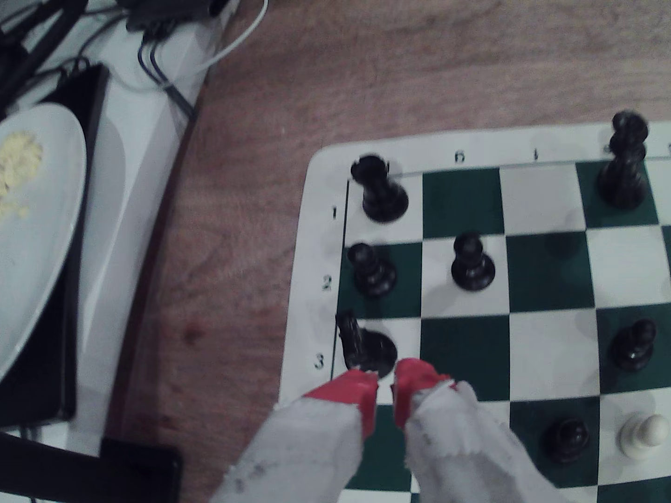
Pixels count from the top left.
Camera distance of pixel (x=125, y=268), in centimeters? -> About 33.7 cm
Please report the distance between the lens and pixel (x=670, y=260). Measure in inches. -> About 8.3 in
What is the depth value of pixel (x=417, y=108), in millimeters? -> About 293 mm
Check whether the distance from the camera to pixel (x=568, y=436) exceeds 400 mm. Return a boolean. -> False
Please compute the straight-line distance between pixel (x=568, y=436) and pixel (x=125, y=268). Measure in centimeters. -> About 27.0 cm
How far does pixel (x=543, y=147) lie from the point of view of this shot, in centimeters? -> About 25.7 cm
